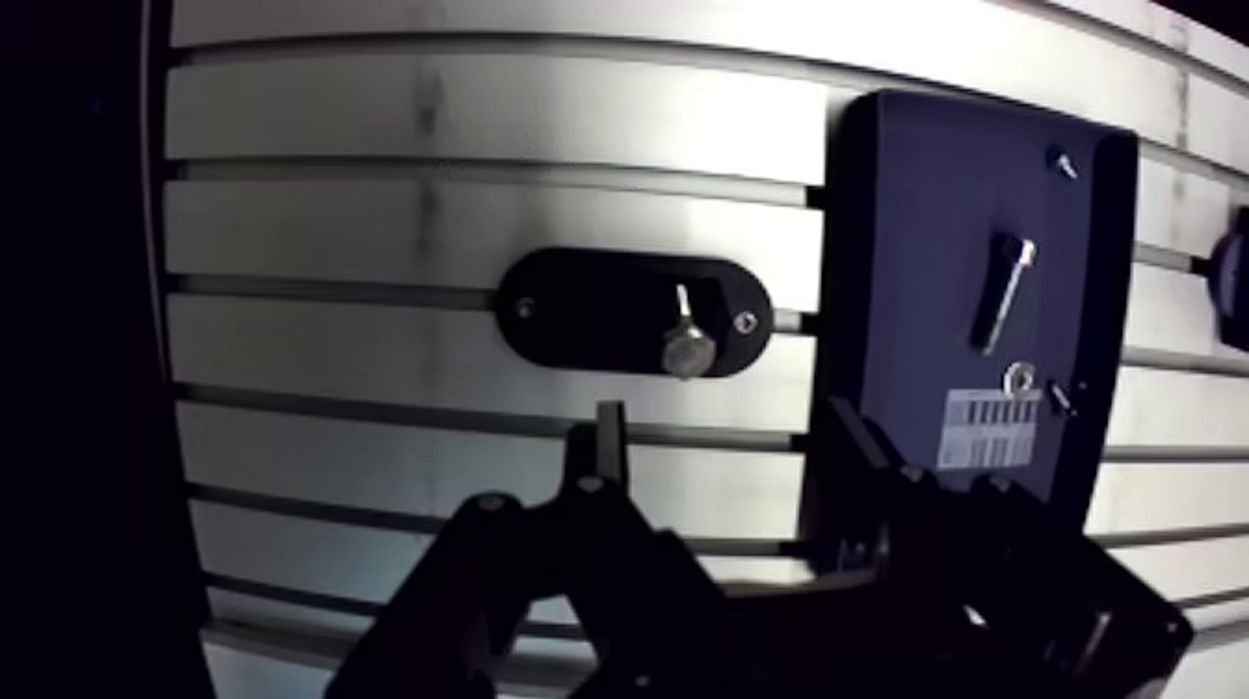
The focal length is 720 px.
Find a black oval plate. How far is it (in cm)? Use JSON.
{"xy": [556, 307], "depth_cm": 26.1}
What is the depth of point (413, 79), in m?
0.25
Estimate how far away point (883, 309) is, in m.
0.26
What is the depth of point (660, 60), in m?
0.26
